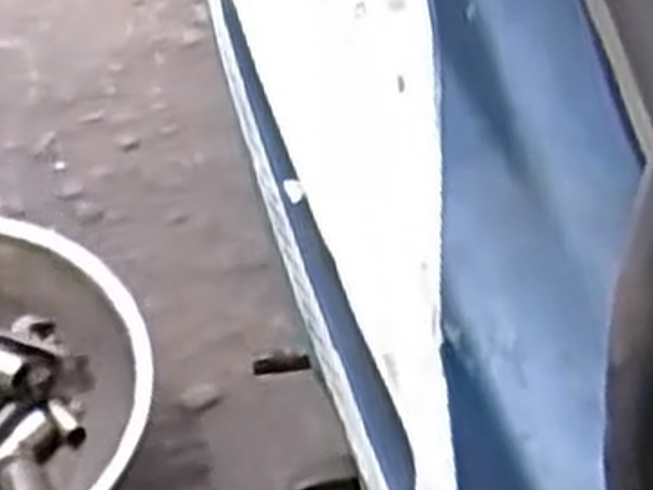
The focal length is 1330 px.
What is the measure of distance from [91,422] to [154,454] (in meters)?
0.044

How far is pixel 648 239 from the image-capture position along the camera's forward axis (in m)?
0.200

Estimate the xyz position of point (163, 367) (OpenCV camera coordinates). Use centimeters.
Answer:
(-10.4, 7.9, 84.6)

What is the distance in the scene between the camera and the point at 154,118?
3.379 ft

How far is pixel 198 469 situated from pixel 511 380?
572 millimetres

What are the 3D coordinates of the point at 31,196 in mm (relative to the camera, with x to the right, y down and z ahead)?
(-214, -35, 967)

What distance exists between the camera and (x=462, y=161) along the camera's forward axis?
0.924 ft

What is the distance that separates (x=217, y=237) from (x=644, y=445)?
0.764 meters

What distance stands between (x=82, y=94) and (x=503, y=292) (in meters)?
0.816

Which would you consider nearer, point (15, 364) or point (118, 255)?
point (15, 364)

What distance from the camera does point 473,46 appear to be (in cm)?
28.8

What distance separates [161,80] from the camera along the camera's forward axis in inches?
41.76

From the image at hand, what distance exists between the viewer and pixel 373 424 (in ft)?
0.995

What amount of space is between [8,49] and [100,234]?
21.4cm

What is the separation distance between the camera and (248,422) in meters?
0.830

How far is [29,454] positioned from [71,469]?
0.028 metres

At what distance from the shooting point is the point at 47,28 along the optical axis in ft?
3.606

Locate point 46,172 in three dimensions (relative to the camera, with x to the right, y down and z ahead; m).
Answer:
(-0.207, -0.053, 0.985)

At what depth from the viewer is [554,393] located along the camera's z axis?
0.253m
